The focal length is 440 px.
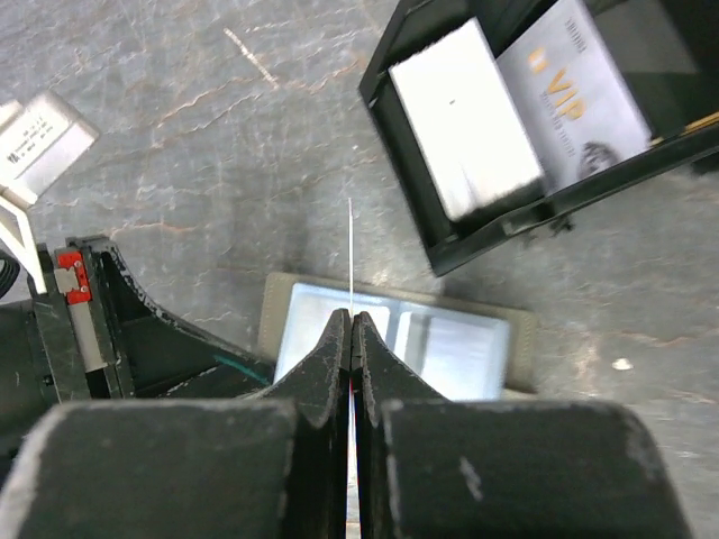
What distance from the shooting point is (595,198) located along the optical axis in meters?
0.169

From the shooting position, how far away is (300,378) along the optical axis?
9.1 centimetres

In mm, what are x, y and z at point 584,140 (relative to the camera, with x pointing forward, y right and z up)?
(222, 116, 66)

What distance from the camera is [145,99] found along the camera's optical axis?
344mm

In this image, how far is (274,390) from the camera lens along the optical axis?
8.6 cm

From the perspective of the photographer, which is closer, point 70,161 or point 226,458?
point 226,458

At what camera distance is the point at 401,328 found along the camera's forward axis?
0.847ft

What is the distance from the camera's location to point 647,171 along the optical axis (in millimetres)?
164

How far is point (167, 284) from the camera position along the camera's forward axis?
1.071 ft

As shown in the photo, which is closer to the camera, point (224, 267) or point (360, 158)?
point (360, 158)

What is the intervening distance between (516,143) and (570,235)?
0.073m

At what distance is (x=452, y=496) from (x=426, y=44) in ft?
0.762

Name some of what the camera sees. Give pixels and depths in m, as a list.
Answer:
- holder [449,343]: 0.249 m
- black tray [449,248]: 0.214 m
- thin credit card [352,241]: 0.281 m

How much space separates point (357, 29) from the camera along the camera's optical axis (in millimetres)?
290

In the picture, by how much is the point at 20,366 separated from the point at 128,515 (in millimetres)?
181

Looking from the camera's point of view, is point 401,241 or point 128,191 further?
point 128,191

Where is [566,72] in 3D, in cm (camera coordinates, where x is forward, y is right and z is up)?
(22.3, 10.7, 10.2)

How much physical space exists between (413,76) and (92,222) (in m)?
0.285
